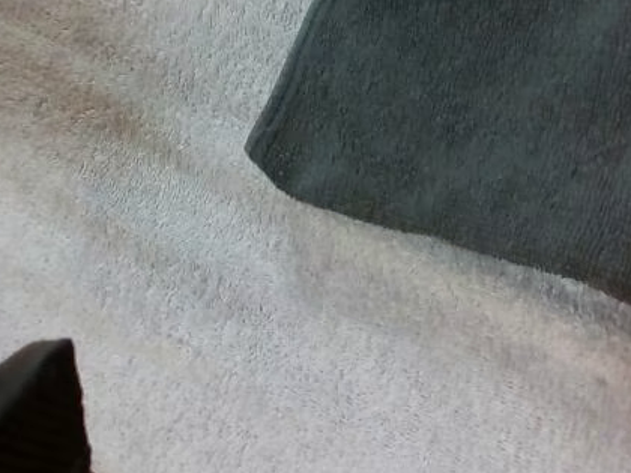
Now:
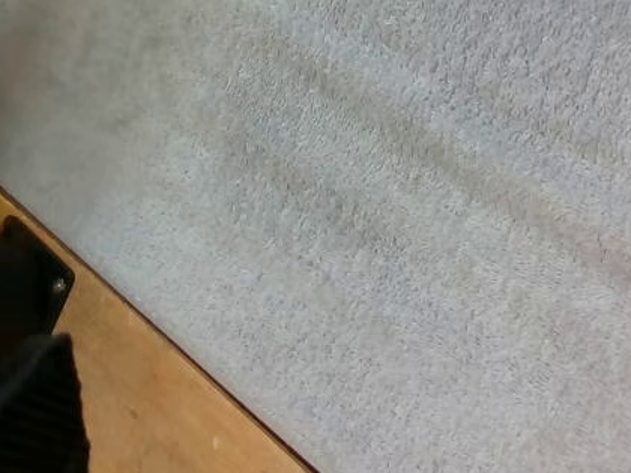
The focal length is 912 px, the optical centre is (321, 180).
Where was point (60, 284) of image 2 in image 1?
out of view
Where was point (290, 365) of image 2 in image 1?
[169, 448]
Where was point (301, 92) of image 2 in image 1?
[157, 170]
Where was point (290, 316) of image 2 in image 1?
[165, 396]
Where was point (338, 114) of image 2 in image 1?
[196, 189]
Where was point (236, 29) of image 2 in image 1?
[87, 112]
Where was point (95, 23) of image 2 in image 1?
out of view
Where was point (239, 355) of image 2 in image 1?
[116, 443]
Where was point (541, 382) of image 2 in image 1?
[412, 433]
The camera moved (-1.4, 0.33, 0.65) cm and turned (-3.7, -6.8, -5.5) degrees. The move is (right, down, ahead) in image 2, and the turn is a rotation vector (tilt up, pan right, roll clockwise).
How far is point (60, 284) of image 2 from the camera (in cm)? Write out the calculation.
In image 1: out of view, so can't triangulate
Estimated depth ≈ 50.8 cm
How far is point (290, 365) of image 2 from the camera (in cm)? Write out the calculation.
In image 1: (169, 448)
Lens distortion: small
Without the rotation = (169, 448) rotated by (3.7, 6.8, 5.5) degrees = (259, 372)
Shift in x = 259 - 290 = -31 px
Pixels from centre = 259 - 321 = -62 px
Depth = (focal length · move right - pixels from centre · move ahead) / shift = (912 · (-1.4) - (-62) · 0.65) / (-31) = (-1276.8 - (-40.3)) / (-31) = -1236.5 / (-31) = 39.9 cm
